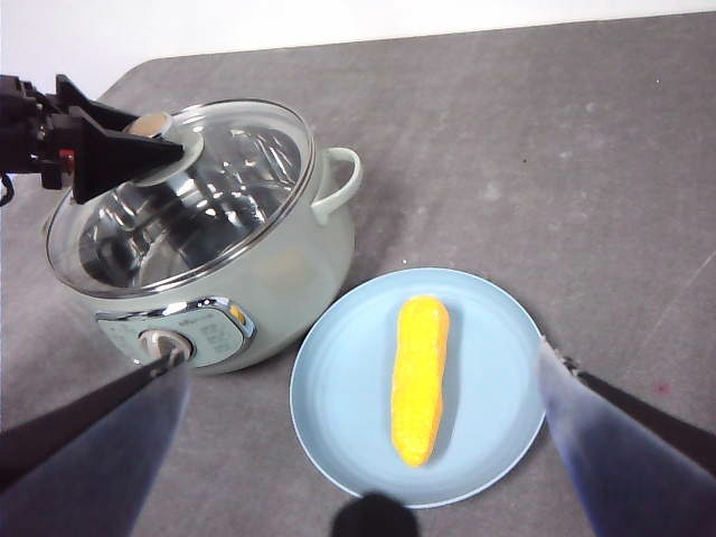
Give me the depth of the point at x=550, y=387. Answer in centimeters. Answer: Somewhere near 12.4 cm.
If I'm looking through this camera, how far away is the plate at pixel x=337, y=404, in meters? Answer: Roughly 0.407 m from the viewpoint.
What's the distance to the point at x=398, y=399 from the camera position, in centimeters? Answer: I'd say 36.3 cm.
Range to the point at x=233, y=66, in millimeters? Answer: Approximately 887 mm.
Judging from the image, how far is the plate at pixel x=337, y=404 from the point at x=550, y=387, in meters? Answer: approx 0.302 m
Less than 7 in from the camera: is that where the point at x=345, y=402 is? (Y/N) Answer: N
